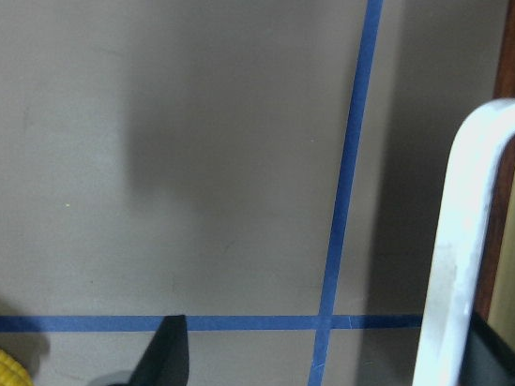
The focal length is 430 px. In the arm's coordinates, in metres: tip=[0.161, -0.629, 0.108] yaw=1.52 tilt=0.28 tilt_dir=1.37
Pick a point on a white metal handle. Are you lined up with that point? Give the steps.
White metal handle: pixel (459, 249)
Going straight down, the gripper lands at: (254, 233)
Gap right in the picture ~ 0.037 m
Gap up in the picture ~ 0.033 m, ignoring height (the point only appears below the landing spot because of the viewpoint)
Picture right, in the arm's axes = (cos(yaw), sin(yaw)) = (cos(1.52), sin(1.52)) = (0.051, 0.999)
Picture up, in the arm's axes = (-sin(yaw), cos(yaw)) = (-0.999, 0.051)
Move = gap right * picture right + gap up * picture up = 0.037 * (0.051, 0.999) + 0.033 * (-0.999, 0.051) = (-0.031, 0.039) m
Target = tip + move = (0.161, -0.629) + (-0.031, 0.039) = (0.130, -0.590) m
Length of the move = sqrt((-0.031)**2 + 0.039**2) = 0.050 m
Lined up (within 0.02 m)? 0.050 >= 0.02, so no
